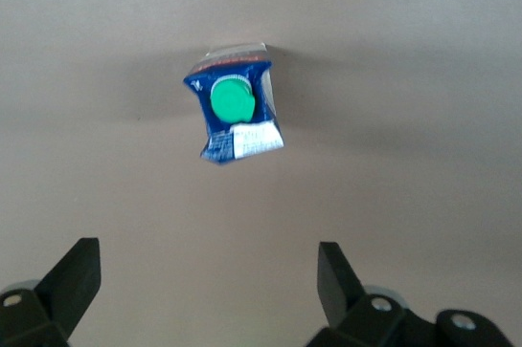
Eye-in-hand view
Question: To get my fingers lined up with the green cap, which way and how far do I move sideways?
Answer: Right by 1.0 cm.

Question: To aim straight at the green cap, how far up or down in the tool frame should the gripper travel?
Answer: Up by 6.8 cm.

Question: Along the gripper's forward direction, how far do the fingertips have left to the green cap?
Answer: 11.4 cm.

